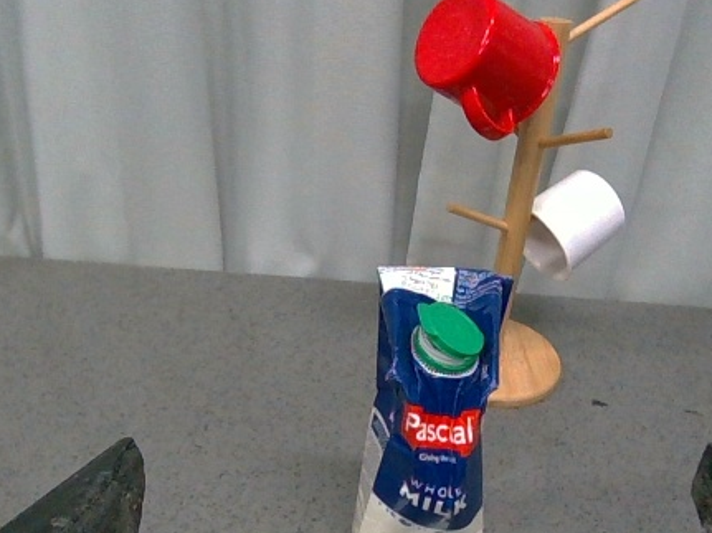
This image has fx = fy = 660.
lateral move to align with the milk	2.3 cm right
TCP to the milk along tool axis	15.0 cm
